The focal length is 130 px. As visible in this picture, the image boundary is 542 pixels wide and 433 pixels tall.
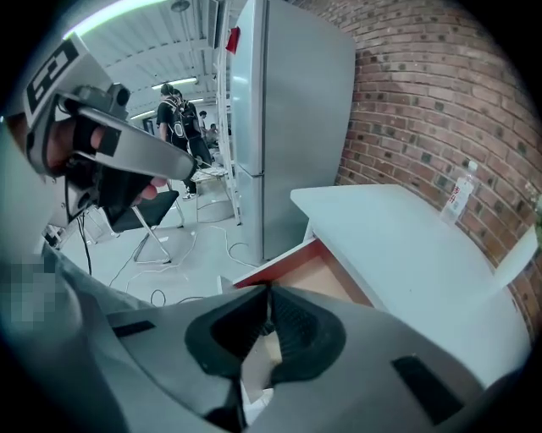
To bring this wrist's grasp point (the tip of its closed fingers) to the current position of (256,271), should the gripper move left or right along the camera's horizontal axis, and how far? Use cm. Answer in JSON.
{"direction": "left", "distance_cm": 3.2}

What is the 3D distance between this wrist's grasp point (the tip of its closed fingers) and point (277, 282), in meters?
0.320

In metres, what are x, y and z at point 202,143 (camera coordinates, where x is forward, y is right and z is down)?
(1.279, -0.798, -0.916)

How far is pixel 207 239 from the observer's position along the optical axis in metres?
1.099

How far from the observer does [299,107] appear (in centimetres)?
40.9

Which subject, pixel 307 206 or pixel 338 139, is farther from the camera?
pixel 338 139

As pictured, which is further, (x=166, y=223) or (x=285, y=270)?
(x=166, y=223)

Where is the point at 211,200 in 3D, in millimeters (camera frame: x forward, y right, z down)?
(1628, -797, -278)

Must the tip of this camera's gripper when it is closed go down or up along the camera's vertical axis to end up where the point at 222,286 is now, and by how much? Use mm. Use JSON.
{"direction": "down", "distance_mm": 112}

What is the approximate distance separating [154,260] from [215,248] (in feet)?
1.858

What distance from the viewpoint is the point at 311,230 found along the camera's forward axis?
0.325m

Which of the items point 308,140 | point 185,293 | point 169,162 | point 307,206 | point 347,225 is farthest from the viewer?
point 185,293

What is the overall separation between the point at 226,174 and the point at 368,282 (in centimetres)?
126.5

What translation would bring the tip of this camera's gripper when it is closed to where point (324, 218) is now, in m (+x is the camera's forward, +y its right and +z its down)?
(0.101, 0.099, -0.056)

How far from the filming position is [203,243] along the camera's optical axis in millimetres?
1065

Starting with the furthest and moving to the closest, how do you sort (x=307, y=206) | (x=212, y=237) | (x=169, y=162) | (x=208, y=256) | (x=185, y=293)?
(x=212, y=237), (x=208, y=256), (x=185, y=293), (x=307, y=206), (x=169, y=162)

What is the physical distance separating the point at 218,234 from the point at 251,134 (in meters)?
0.966

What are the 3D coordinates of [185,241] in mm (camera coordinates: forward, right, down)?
(1051, -788, 194)

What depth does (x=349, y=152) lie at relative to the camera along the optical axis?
0.643 meters

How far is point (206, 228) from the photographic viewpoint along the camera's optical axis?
1.203 meters

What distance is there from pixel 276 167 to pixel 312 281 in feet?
1.523

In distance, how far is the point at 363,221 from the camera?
20.5cm

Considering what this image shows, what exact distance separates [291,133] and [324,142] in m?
0.203

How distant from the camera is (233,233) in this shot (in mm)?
1182

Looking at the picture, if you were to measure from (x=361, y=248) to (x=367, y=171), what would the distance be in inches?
25.62

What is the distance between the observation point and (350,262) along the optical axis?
0.460 ft
